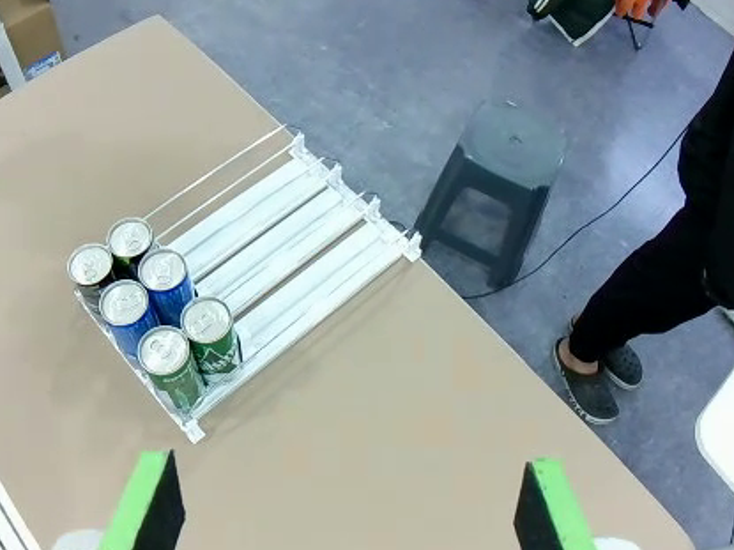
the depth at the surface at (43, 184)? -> The surface at (43, 184) sits about 0.84 m away.
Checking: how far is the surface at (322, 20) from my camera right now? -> Approximately 2.35 m.
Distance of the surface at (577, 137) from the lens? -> 2.21 m from the camera.
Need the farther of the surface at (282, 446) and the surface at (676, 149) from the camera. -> The more distant is the surface at (676, 149).
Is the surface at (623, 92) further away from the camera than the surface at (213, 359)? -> Yep
